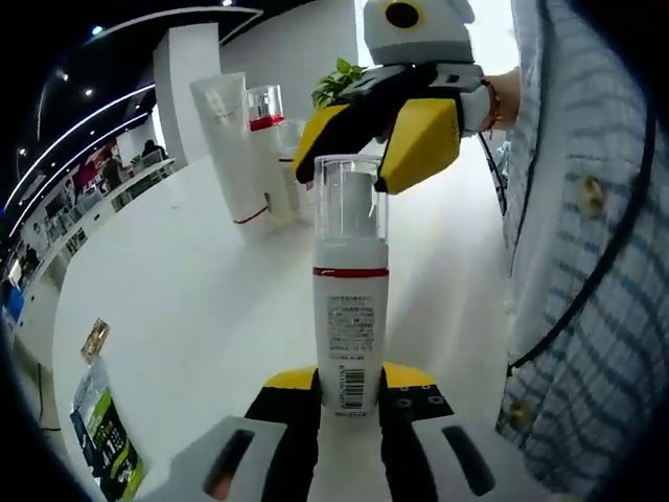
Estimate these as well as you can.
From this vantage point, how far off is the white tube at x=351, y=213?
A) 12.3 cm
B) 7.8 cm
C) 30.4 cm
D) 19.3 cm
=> B
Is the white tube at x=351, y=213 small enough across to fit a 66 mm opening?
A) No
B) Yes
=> B
